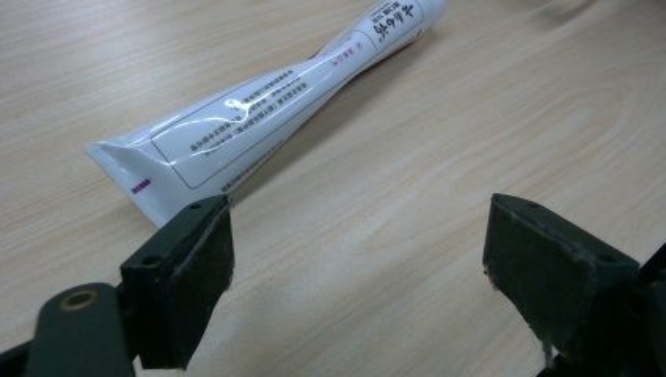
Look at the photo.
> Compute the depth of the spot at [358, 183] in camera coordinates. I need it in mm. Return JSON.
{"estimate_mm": 148}
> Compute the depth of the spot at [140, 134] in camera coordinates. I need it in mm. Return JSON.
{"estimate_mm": 122}
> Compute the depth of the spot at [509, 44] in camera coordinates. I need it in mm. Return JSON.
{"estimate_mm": 210}
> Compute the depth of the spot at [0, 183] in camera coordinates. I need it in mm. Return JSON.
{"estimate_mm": 138}
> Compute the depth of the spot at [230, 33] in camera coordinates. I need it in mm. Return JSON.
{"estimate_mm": 201}
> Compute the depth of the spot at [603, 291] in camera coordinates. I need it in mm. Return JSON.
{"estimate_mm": 61}
